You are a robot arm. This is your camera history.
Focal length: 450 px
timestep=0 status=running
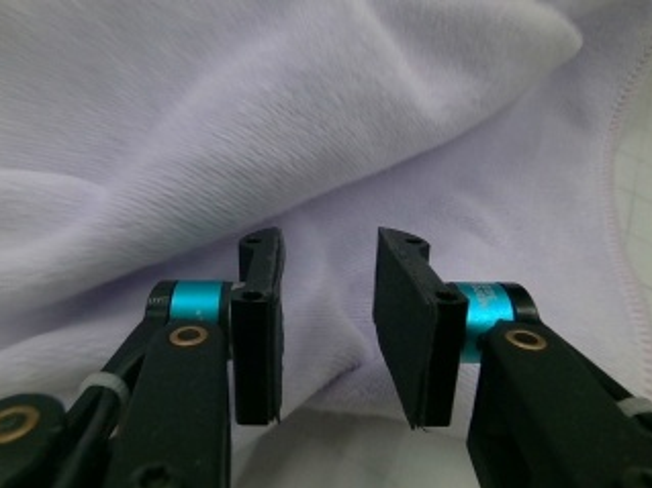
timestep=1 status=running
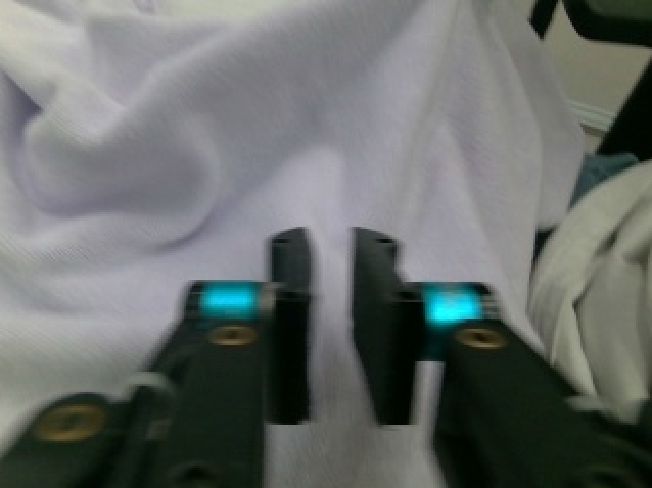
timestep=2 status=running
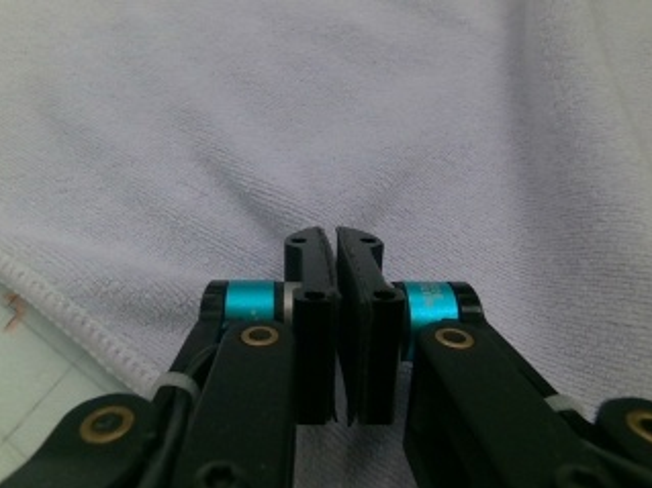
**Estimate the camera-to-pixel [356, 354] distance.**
Looks like 79 mm.

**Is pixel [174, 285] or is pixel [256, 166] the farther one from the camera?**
Pixel [256, 166] is more distant.

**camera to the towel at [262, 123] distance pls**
The depth is 144 mm.

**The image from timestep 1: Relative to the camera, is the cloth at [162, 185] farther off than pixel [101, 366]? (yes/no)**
yes

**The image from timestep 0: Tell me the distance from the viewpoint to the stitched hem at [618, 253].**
Its depth is about 168 mm.

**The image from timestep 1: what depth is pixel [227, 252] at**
Looks like 173 mm.

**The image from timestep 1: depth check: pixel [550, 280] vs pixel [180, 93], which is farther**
That would be pixel [550, 280].

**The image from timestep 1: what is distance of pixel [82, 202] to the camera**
I'd estimate 172 mm.

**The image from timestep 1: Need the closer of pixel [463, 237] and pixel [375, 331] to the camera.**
Pixel [375, 331], it seems.

